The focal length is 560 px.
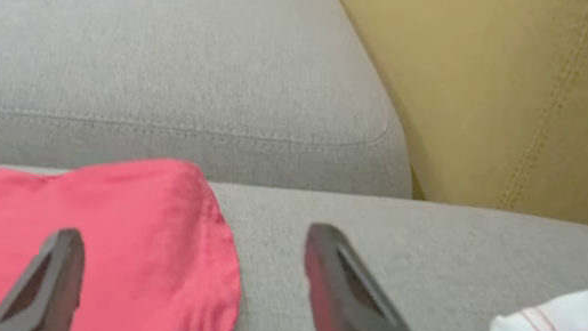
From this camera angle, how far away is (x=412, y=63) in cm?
60.6

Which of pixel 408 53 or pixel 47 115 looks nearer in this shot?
pixel 47 115

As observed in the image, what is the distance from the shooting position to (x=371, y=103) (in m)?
0.505

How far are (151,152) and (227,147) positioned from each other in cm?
5.9

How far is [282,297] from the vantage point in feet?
0.724

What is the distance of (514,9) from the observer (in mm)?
451

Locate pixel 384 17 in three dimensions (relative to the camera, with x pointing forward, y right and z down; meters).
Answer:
(0.720, 0.104, -0.177)

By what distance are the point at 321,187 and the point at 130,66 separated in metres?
0.183

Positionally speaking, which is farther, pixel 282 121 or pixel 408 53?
pixel 408 53

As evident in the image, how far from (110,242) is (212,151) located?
207 mm

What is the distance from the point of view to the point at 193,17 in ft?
1.814

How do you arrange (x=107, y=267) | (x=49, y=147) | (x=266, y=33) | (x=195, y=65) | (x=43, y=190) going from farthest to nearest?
(x=266, y=33)
(x=195, y=65)
(x=49, y=147)
(x=43, y=190)
(x=107, y=267)

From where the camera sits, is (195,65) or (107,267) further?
(195,65)

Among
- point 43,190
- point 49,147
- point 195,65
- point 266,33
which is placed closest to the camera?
point 43,190

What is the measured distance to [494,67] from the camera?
0.467 meters

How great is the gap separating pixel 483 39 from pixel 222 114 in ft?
0.711

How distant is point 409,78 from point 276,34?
0.466 ft

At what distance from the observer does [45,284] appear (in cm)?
8.5

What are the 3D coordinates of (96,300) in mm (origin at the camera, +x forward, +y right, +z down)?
(194, -71, 49)

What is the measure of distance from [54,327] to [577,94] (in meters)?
0.412

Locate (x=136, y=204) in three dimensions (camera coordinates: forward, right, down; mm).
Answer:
(242, -70, 17)

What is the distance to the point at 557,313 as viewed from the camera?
0.609ft

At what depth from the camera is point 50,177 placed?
271 millimetres
